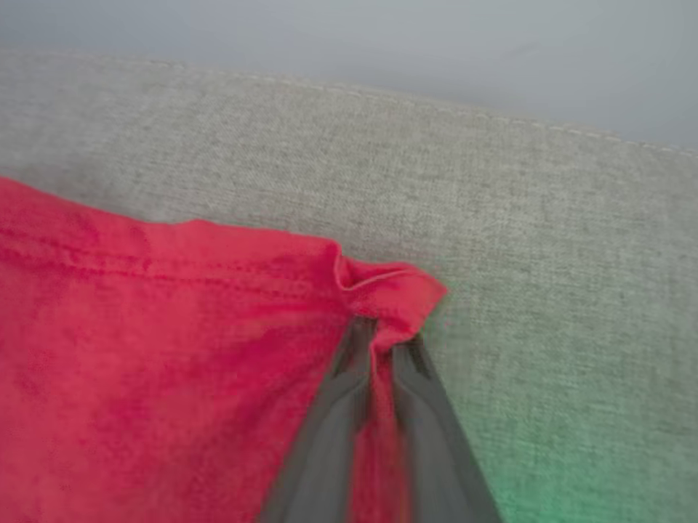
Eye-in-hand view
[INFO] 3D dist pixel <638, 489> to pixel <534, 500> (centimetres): 2.7
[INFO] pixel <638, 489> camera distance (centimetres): 8.5
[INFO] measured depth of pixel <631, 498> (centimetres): 8.4
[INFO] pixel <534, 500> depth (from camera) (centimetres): 8.7
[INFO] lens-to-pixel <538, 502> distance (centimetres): 8.7
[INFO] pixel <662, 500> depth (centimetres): 8.3
